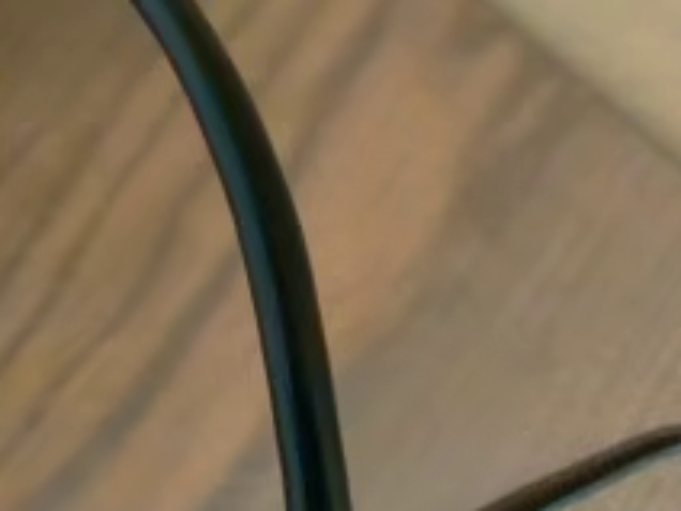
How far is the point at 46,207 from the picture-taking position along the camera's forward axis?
23.8cm

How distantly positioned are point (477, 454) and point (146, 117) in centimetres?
11.3

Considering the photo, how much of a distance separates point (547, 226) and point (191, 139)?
0.092 m

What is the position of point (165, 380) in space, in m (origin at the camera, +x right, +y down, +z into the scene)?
(-0.040, 0.029, 0.237)

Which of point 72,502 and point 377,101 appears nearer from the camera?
point 72,502

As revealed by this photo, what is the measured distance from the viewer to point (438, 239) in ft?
0.846

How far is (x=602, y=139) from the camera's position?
0.894ft

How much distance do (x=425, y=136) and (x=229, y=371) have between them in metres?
0.076

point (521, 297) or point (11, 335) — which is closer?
point (11, 335)

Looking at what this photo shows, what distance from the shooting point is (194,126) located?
248 millimetres

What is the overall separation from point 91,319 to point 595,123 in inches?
5.40

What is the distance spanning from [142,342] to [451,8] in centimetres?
11.5

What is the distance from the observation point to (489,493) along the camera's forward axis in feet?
0.821

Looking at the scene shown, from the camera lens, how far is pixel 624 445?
260 mm

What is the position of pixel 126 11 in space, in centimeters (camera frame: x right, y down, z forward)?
(-5.1, -5.8, 24.9)

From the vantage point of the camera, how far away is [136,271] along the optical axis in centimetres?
24.0

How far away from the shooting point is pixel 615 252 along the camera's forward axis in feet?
0.881

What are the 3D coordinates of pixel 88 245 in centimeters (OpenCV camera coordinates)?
(-5.8, -0.2, 23.8)

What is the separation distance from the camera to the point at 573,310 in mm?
263

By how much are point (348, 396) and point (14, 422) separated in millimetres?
76
